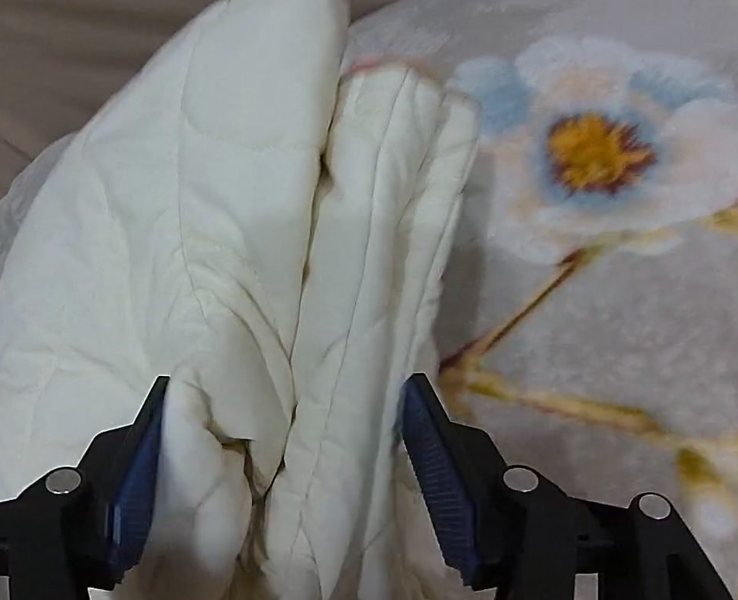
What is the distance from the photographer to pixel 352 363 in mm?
110

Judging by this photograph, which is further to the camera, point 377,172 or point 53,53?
point 53,53

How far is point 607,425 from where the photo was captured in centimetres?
15.1

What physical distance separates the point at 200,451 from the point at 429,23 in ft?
1.095

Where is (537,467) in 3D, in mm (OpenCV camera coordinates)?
(61, 59, 155)

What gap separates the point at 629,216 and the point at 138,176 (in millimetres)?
196

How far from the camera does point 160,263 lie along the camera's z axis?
12.4cm

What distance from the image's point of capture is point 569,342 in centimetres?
17.4

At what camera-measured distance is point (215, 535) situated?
88mm

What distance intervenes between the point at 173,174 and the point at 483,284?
13.2cm

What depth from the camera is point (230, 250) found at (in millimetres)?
119

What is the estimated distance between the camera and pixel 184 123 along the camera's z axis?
0.140 meters

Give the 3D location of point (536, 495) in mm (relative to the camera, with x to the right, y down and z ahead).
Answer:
(30, 34, 75)

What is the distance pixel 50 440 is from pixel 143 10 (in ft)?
1.265

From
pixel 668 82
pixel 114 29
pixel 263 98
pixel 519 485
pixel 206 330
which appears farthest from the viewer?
pixel 114 29

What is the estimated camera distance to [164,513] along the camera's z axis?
86 millimetres

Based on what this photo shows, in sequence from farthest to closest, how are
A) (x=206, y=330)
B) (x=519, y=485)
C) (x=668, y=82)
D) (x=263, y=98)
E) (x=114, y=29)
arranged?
(x=114, y=29) → (x=668, y=82) → (x=263, y=98) → (x=206, y=330) → (x=519, y=485)

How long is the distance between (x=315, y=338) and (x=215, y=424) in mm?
32

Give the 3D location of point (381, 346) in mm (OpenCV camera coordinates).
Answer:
(3, 11, 114)

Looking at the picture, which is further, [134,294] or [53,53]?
[53,53]

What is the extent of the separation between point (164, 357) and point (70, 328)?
0.051m

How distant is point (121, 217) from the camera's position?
0.139 metres

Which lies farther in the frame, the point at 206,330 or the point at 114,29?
the point at 114,29
